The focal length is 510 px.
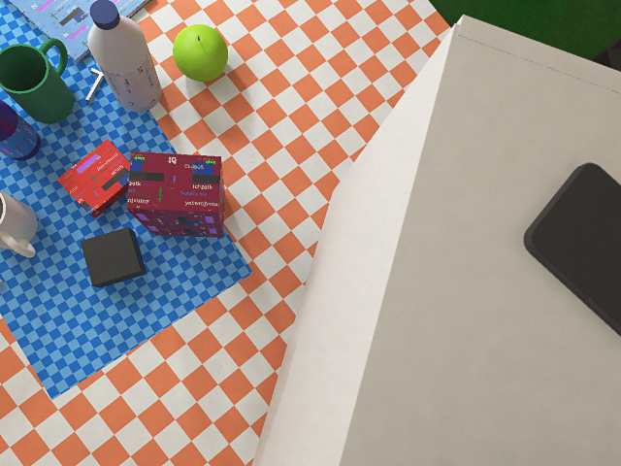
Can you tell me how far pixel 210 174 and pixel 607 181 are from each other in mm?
401

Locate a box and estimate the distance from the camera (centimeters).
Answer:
(178, 193), 57.7 centimeters

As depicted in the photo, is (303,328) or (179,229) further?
(179,229)

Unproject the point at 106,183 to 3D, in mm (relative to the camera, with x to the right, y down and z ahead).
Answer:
(-286, -69, 718)

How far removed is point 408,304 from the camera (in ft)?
1.00

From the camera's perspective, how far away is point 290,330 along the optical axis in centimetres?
74.6

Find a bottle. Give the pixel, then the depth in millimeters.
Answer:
(123, 57), 624 millimeters

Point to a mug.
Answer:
(16,225)

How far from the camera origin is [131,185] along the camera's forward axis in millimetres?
571

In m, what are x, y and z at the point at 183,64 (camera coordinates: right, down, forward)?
(-0.182, -0.242, 0.734)

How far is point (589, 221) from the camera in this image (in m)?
0.32

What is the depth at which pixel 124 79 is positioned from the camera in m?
0.66

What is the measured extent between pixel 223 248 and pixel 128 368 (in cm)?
21.1

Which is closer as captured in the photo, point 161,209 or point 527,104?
point 527,104

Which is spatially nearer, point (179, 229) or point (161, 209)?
point (161, 209)

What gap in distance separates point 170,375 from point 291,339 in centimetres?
17.6

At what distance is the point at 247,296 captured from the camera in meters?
0.75

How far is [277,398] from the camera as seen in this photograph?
654 millimetres

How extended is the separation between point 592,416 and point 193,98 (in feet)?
2.20

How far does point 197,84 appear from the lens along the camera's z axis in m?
0.79
